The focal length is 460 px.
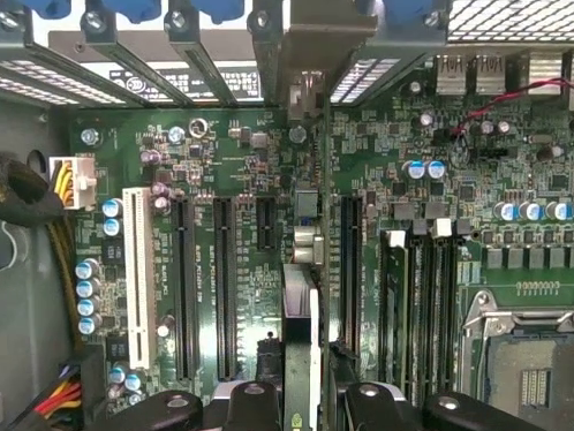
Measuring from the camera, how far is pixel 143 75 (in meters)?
0.15

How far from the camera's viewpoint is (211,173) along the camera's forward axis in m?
0.22

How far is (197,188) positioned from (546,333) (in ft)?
0.62

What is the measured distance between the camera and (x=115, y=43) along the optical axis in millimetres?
113

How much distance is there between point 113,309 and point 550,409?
0.750 feet

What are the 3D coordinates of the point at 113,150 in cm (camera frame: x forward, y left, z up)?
(21.9, 8.4, 3.2)

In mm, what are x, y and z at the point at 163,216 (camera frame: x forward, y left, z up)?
(221, 60, 0)

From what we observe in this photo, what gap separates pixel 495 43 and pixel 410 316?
13.0cm

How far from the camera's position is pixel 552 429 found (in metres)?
0.23

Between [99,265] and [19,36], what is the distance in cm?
13.5

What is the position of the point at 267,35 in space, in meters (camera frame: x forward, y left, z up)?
(0.112, 0.005, 0.045)

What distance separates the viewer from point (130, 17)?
0.342ft

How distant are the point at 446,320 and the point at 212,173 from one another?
138mm

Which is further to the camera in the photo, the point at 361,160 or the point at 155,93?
the point at 361,160

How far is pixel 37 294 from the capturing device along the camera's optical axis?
202mm

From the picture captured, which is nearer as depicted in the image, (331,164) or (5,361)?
(5,361)

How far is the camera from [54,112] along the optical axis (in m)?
0.21

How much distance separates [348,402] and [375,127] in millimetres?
148

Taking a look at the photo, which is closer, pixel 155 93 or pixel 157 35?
pixel 157 35

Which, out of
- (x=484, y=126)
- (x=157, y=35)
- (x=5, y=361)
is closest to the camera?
(x=157, y=35)

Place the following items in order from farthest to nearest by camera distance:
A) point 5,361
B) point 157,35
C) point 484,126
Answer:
point 484,126
point 5,361
point 157,35

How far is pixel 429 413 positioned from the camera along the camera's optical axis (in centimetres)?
9.7

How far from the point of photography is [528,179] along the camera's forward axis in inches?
8.79
